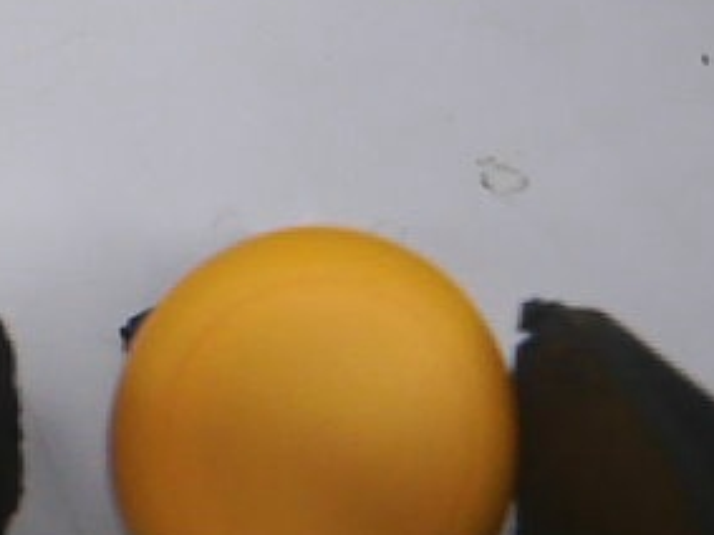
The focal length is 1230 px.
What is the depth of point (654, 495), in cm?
9.2
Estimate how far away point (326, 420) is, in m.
0.118
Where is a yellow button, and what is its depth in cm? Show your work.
Position in the image: (316, 405)
Edge pixels: (112, 442), (515, 442)
Span in pixels = 515 - 112 = 403 px
Physical span ~ 3.9 cm
Depth = focal length * physical span / span in pixels = 1230 * 3.9 / 403 = 11.9 cm
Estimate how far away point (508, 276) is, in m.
0.205
